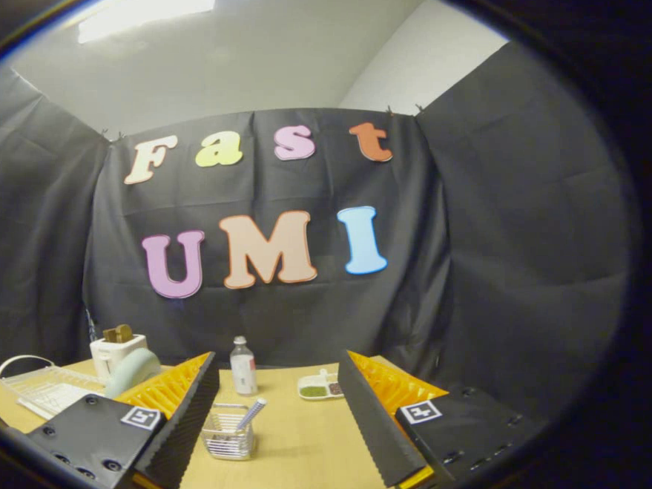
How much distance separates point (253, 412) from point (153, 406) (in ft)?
0.874

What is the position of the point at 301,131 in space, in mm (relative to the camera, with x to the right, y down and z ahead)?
(-97, -653, 1102)

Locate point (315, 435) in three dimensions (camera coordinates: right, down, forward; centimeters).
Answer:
(0.4, 40.6, 31.9)

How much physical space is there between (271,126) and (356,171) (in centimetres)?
51.5

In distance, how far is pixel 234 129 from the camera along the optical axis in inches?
41.85

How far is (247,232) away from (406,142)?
3.150ft

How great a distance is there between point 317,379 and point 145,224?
1.010 metres

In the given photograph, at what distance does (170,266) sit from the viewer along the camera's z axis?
86.2cm

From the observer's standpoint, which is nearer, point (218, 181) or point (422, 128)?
point (218, 181)

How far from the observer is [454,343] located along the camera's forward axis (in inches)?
33.76

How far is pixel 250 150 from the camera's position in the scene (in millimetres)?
1038

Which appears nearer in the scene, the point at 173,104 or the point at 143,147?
the point at 143,147

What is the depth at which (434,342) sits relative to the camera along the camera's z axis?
34.33 inches

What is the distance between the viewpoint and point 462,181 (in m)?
0.954

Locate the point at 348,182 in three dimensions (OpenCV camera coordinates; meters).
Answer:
(0.109, -0.316, 1.050)

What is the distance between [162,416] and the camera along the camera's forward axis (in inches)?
1.87

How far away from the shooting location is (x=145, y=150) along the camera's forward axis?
0.950 meters

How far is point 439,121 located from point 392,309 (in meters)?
1.121

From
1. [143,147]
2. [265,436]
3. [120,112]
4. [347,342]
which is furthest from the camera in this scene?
[120,112]

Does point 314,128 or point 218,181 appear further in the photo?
point 314,128

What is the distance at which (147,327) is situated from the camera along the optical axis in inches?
30.19

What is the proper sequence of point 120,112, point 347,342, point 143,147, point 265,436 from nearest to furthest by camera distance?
point 265,436 → point 347,342 → point 143,147 → point 120,112

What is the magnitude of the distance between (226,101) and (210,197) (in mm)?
1089
